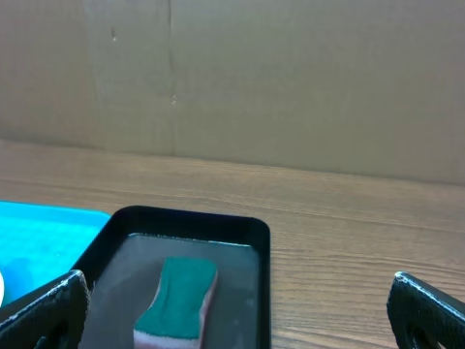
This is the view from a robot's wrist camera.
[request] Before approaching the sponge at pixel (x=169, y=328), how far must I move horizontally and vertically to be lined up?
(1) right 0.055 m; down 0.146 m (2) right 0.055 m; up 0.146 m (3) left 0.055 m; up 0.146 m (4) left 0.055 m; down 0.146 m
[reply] (4) left 0.055 m; down 0.146 m
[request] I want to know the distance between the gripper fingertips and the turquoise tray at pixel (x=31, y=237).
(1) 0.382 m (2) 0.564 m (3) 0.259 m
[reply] (1) 0.382 m
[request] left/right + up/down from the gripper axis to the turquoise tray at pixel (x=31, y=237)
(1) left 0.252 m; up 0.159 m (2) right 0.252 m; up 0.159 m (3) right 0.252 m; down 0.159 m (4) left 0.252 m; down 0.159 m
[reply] (4) left 0.252 m; down 0.159 m
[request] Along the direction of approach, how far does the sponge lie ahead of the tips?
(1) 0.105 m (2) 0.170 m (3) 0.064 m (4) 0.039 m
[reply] (1) 0.105 m
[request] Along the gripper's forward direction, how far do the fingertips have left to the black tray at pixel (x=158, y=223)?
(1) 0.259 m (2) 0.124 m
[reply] (1) 0.259 m
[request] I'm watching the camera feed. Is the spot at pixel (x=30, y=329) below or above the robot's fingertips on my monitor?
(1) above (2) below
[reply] (2) below
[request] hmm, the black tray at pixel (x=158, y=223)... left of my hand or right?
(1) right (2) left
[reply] (2) left
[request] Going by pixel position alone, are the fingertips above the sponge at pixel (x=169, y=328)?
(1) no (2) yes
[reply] (2) yes
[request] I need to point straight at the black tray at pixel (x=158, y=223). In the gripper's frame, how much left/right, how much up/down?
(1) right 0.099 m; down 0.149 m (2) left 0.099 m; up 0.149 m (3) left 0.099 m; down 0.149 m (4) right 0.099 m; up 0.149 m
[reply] (3) left 0.099 m; down 0.149 m
